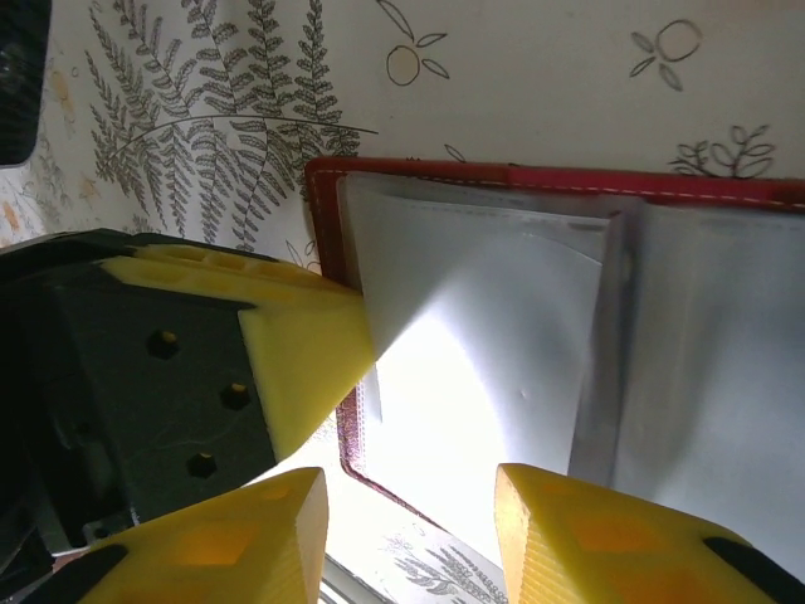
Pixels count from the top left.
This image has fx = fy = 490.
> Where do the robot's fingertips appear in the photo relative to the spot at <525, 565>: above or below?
Above.
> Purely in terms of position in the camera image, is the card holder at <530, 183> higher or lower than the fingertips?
Higher.
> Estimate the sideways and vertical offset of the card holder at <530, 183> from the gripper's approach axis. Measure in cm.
Right: 2 centimetres and up: 5 centimetres.
